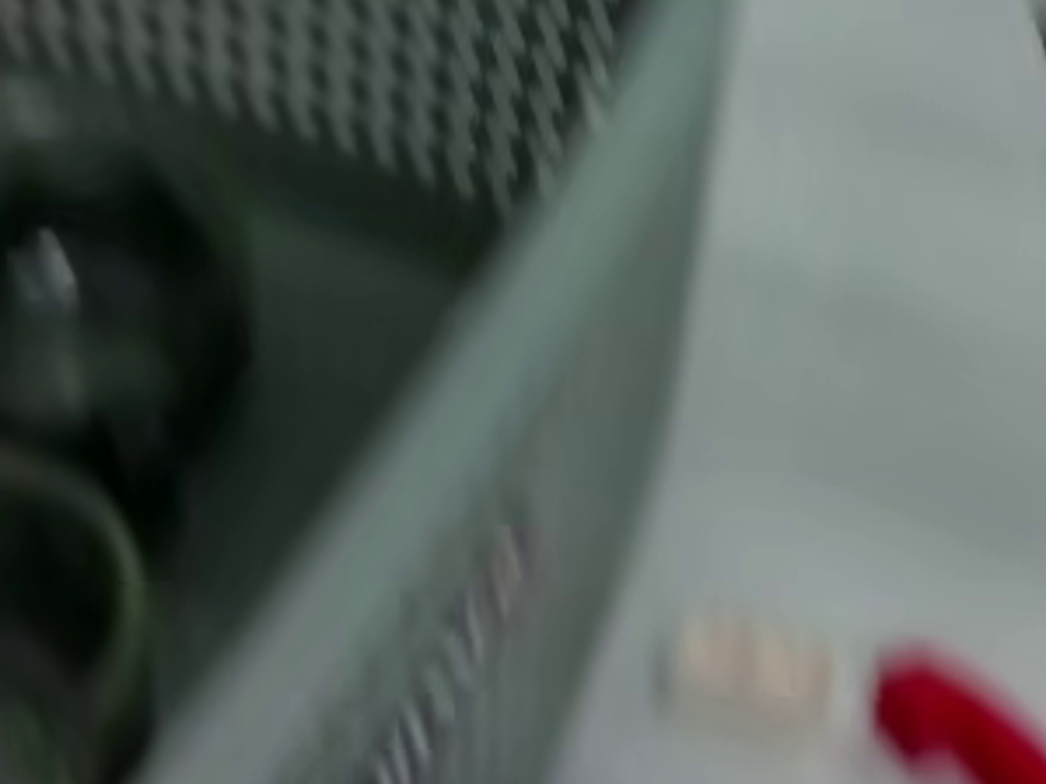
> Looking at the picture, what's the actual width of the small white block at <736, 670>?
roughly 2.1 centimeters
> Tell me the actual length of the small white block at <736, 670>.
3.3 centimeters, roughly.
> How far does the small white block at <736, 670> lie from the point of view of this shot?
41.2 centimeters, roughly.
